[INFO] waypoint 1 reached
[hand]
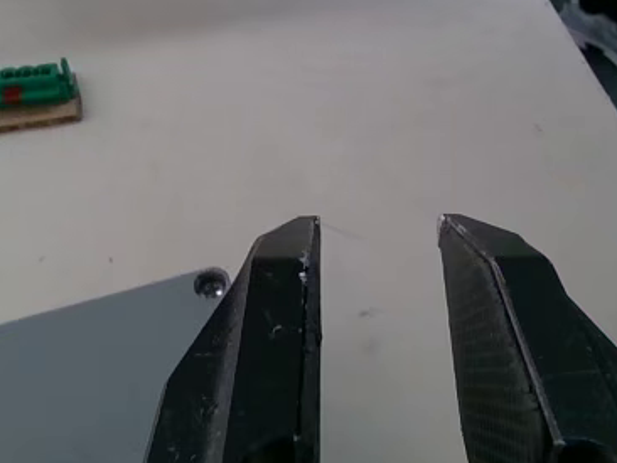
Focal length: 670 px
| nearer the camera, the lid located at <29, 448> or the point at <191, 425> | the point at <191, 425> |
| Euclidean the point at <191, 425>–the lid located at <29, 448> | 93 mm |
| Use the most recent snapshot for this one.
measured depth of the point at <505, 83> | 280 mm |
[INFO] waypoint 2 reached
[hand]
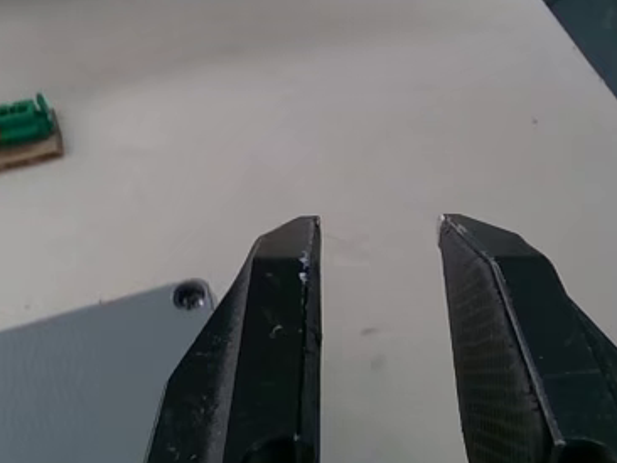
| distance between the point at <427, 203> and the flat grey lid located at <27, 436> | 148 mm |
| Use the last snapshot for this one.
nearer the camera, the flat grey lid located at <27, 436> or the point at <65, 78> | the flat grey lid located at <27, 436> |
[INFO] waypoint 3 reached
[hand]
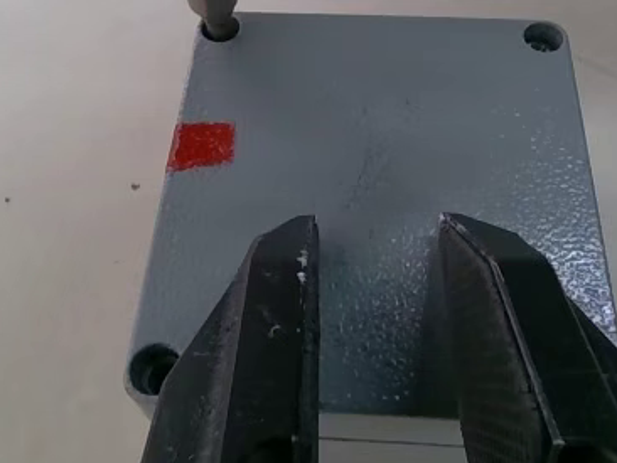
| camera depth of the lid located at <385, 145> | 114 mm |
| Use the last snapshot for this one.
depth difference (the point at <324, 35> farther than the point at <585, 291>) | 28 mm |
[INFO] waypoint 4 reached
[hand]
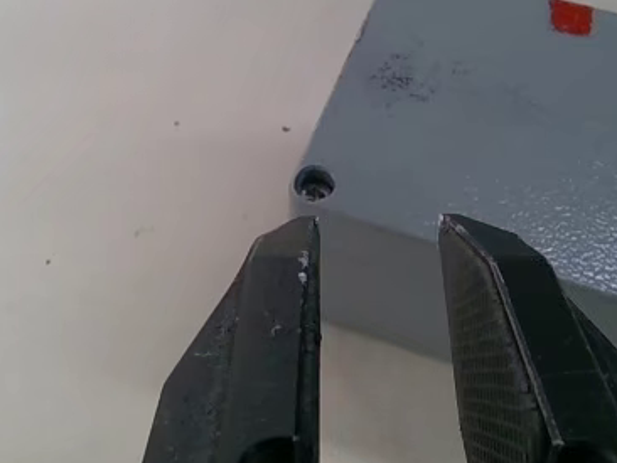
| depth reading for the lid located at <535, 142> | 126 mm |
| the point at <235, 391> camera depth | 63 mm |
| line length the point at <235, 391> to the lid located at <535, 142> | 87 mm |
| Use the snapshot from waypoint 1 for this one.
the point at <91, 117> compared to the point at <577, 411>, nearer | the point at <577, 411> |
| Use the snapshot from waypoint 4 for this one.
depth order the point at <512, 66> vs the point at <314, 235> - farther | the point at <512, 66> |
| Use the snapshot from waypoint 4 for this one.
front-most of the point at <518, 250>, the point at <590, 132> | the point at <518, 250> |
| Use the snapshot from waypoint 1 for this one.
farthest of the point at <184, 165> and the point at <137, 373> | the point at <184, 165> |
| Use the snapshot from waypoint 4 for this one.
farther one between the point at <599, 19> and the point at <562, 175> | the point at <599, 19> |
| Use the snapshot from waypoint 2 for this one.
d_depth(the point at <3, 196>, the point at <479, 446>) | 171 mm |
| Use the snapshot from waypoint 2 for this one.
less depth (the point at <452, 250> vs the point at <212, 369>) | the point at <212, 369> |
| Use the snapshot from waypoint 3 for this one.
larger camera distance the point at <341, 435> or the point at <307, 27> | the point at <307, 27> |
